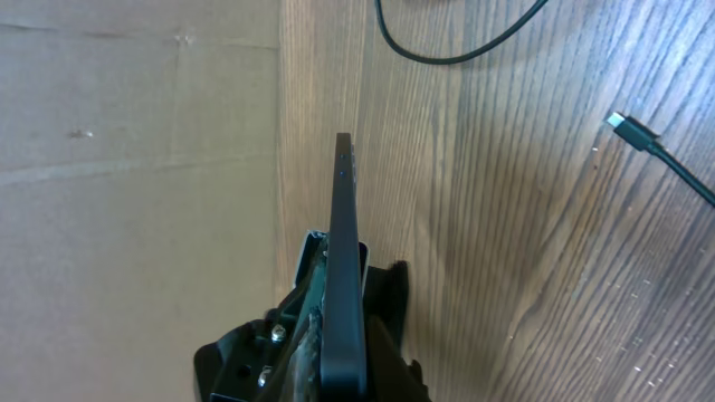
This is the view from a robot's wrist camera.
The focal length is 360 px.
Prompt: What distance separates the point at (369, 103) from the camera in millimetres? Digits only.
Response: 377

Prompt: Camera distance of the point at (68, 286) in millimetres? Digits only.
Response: 405

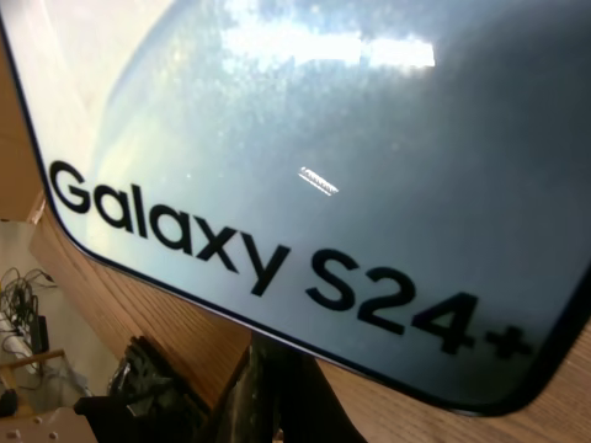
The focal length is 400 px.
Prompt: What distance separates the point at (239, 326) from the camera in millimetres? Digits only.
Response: 472

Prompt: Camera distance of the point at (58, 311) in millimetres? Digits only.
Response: 2297

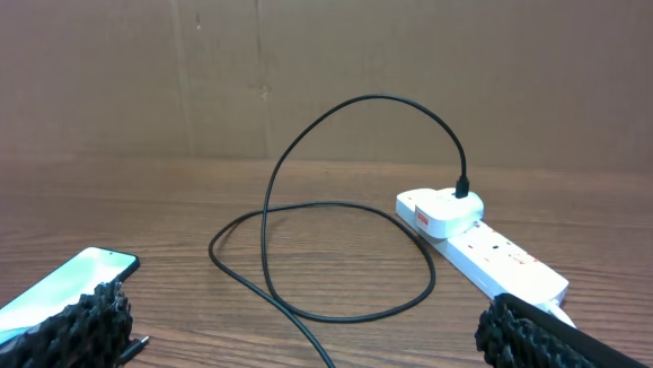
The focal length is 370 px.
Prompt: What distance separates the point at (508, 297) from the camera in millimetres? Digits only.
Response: 92

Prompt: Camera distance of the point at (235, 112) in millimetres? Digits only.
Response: 616

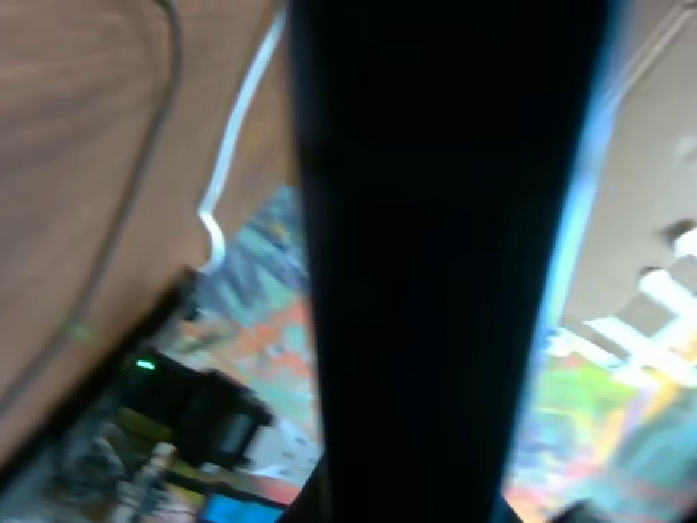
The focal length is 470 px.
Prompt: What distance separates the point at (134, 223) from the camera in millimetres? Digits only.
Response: 387

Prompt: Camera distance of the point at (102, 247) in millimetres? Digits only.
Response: 356

